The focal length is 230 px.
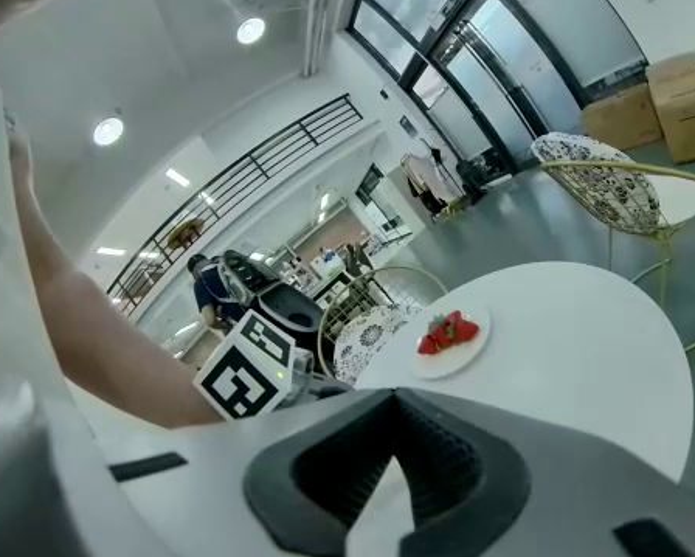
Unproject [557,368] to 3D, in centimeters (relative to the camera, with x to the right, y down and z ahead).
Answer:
(20.8, 9.5, 16.9)

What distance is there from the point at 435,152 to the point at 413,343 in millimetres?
4356

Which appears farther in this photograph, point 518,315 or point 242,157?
point 242,157

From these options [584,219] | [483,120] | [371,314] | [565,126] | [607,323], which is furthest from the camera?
[483,120]

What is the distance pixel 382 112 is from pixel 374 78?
73.5 cm

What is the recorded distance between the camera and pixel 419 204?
4867 mm

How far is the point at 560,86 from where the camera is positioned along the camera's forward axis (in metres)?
1.649

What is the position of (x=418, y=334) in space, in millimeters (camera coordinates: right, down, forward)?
(138, 112, 443)

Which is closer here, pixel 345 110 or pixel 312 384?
pixel 312 384

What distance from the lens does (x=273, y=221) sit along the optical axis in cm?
491.1

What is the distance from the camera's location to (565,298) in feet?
0.720

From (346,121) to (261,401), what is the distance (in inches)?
232.49

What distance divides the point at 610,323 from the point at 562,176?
0.555 meters

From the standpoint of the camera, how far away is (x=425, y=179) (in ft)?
13.740

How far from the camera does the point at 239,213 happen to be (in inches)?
173.47

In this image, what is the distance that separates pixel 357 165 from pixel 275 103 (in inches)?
93.95

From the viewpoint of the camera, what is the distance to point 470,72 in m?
2.575

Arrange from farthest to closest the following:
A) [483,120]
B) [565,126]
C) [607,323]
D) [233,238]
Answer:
[233,238]
[483,120]
[565,126]
[607,323]

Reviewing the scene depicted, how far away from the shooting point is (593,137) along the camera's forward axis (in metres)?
1.343

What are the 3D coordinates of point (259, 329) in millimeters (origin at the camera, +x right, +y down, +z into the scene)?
(-85, 48, 223)

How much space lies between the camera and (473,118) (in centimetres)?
307.7

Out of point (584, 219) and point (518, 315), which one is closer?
point (518, 315)

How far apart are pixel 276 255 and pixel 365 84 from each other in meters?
4.113
